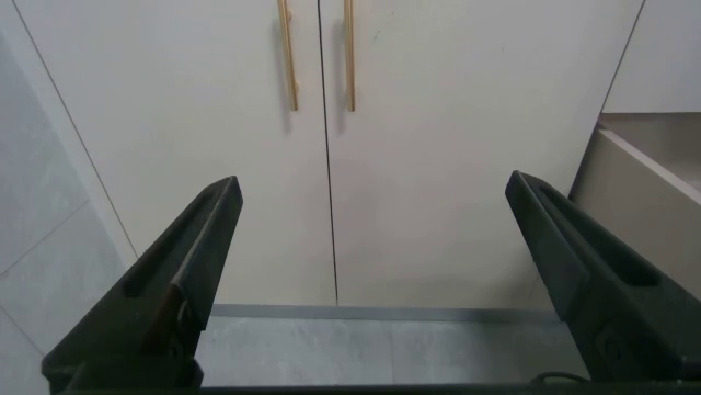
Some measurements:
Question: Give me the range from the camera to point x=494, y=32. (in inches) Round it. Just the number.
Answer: 18

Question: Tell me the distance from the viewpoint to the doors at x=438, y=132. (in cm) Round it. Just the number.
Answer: 55

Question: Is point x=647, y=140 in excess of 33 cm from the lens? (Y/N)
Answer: Y

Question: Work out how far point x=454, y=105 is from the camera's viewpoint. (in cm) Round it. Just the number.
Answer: 52

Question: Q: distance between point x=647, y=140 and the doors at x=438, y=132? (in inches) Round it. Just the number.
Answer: 13

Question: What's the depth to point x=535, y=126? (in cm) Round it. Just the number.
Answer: 53

